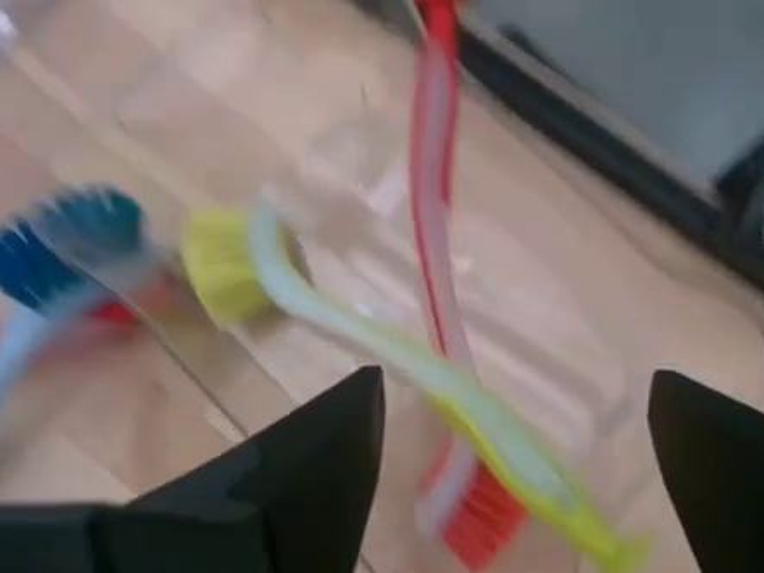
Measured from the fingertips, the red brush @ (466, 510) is 18.8 cm away.
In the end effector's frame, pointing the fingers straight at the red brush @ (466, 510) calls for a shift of 1.1 cm left and 13.5 cm down.
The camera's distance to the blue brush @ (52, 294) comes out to 24.9 cm.
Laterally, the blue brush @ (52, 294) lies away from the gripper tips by 19.6 cm left.
